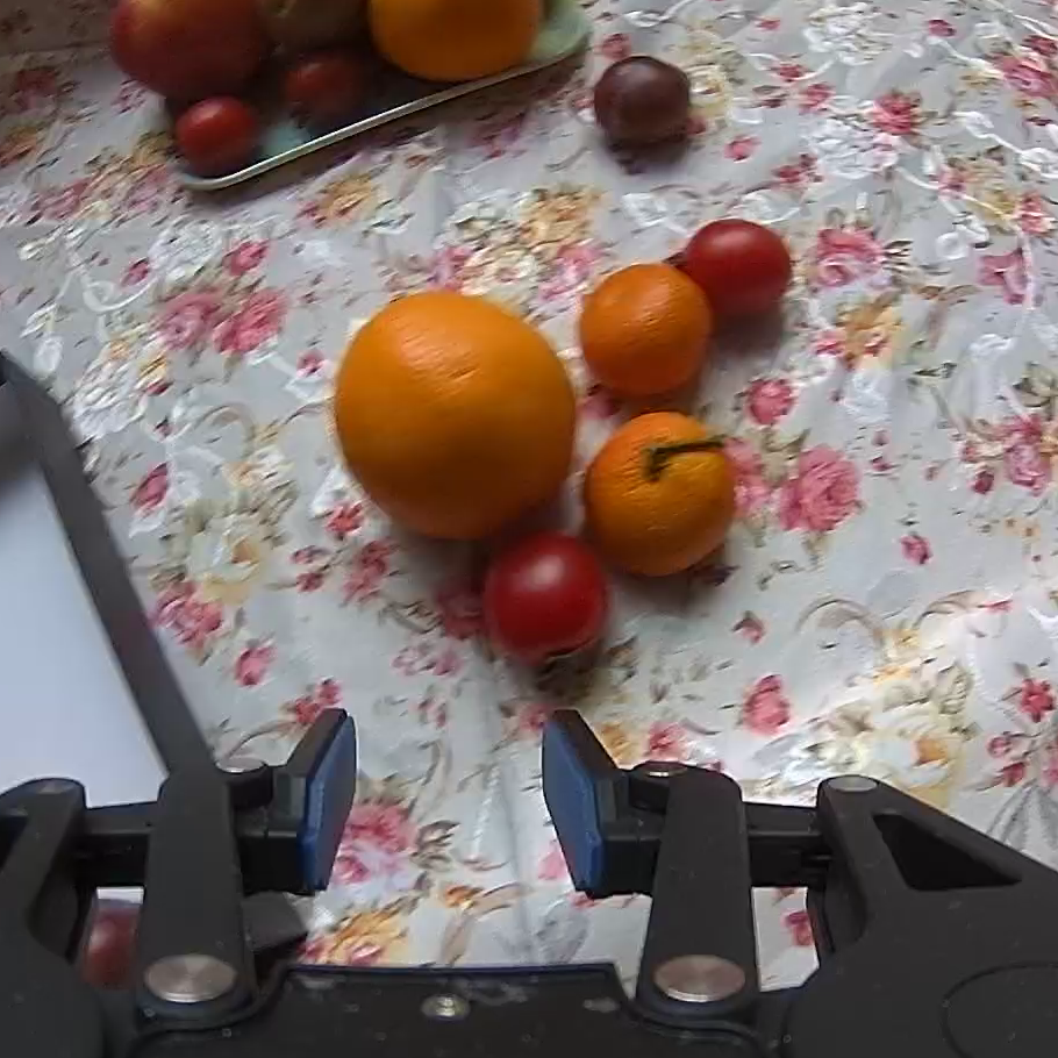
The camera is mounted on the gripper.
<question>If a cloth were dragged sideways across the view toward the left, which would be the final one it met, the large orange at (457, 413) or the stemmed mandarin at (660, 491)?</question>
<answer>The large orange</answer>
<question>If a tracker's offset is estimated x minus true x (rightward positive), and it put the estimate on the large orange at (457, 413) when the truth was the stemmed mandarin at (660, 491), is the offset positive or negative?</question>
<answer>Negative</answer>
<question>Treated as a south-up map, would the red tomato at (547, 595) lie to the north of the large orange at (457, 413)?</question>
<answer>Yes</answer>
